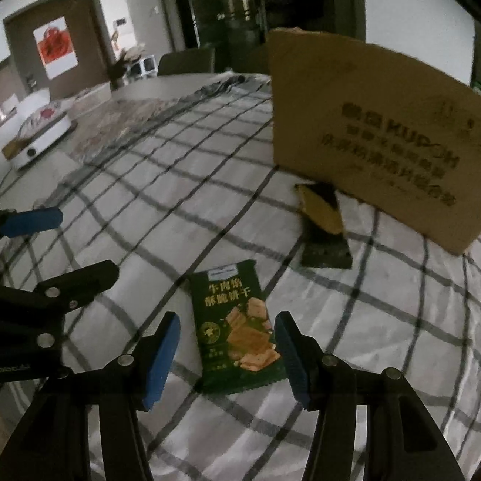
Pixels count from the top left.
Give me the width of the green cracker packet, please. 4.5 centimetres wide.
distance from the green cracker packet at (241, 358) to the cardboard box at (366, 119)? Somewhere around 18.9 centimetres.
